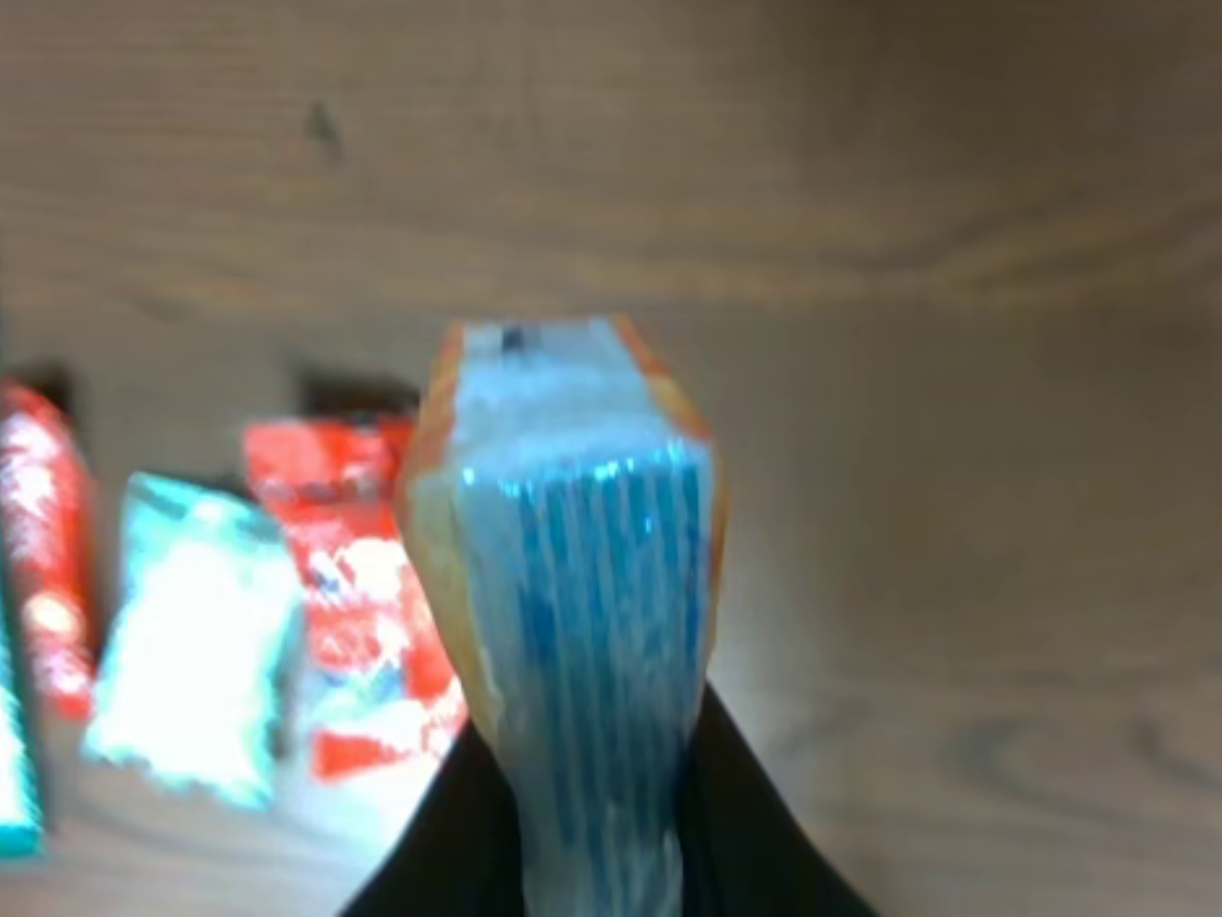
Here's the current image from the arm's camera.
If a horizontal line sweeps up the photo from its bottom edge, which would it touch first, the red packet @ (45, 478) or the plastic glove packet @ (196, 665)?
a: the plastic glove packet b: the red packet
a
If the photo is trimmed a little at a time from the top, which of the plastic glove packet @ (196, 665) or the red packet @ (45, 478) gets cut off first?
a: the red packet b: the plastic glove packet
a
